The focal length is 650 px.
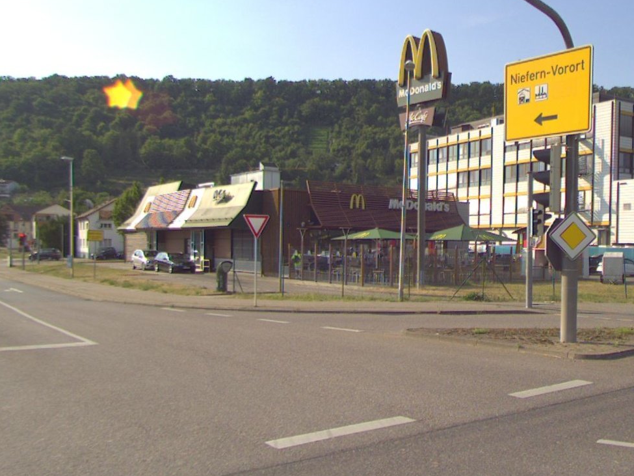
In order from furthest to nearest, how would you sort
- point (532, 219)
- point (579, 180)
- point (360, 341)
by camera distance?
point (579, 180), point (532, 219), point (360, 341)

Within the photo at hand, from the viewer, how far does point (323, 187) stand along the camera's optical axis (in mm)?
41479

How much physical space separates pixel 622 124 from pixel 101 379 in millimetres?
72230

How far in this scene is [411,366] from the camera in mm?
9053

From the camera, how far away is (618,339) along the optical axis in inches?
419

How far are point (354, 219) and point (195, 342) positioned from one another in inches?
1145

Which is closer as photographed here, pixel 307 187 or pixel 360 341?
pixel 360 341

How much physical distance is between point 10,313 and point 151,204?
37.1 meters

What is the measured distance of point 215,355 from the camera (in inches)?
422

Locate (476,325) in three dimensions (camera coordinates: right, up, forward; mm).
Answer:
(3847, -2016, 15100)

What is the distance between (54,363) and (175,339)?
335cm

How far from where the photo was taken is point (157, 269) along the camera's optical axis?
49219 mm

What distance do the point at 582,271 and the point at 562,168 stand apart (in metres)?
36.5

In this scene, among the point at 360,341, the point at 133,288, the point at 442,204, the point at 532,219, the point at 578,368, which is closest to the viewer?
the point at 578,368

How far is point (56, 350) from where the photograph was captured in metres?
11.7

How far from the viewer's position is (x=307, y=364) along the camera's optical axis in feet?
31.1

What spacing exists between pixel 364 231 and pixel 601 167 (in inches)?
1787

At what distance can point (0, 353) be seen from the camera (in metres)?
11.3

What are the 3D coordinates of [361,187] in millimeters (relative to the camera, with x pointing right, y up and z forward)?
(3050, 3250, 43207)

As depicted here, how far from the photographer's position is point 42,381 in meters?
8.40

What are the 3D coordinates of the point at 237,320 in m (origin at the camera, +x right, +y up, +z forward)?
(-2.06, -2.11, 17.40)

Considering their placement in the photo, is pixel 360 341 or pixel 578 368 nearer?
pixel 578 368

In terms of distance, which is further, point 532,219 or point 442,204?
point 442,204
